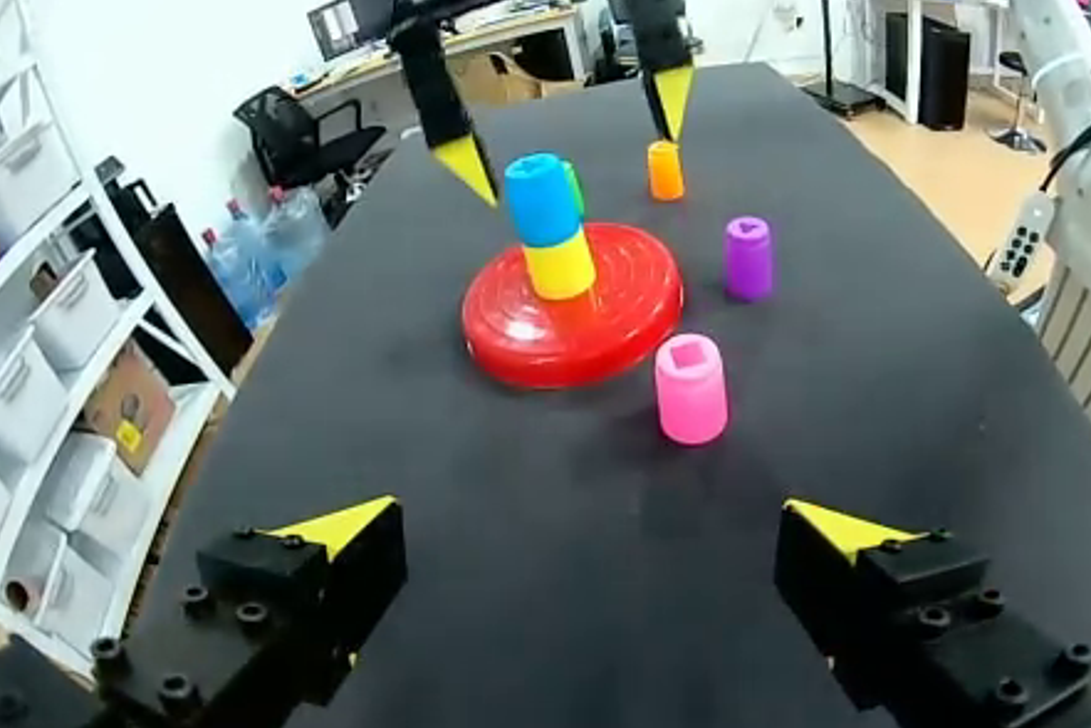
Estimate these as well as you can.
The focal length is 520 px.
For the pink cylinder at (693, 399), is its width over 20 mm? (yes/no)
Yes
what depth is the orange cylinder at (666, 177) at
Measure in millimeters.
498 mm
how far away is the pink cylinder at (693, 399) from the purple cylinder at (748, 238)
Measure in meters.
0.136 m
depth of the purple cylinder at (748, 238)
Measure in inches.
13.7 in
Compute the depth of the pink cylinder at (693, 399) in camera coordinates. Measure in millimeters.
272 mm
